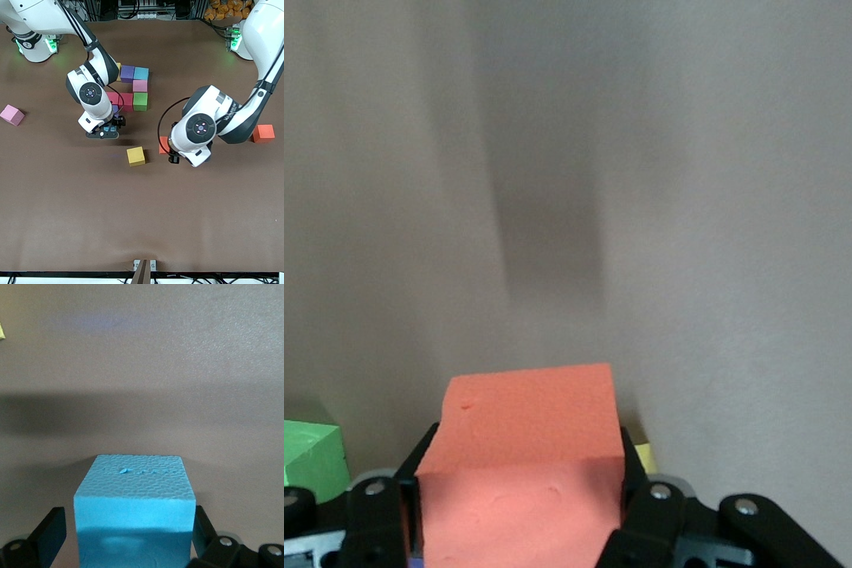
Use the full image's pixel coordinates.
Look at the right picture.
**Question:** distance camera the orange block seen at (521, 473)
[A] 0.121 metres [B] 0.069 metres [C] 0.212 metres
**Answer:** A

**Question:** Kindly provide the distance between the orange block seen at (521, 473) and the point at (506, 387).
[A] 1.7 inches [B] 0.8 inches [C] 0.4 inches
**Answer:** A

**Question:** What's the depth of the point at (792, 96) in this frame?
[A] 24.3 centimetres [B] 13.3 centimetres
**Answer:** A

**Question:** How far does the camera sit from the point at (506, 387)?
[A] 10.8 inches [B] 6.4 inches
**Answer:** B

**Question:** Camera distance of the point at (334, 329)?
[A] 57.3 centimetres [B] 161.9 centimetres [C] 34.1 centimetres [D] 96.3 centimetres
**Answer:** C

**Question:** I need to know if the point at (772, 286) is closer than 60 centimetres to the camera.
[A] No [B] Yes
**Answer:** B

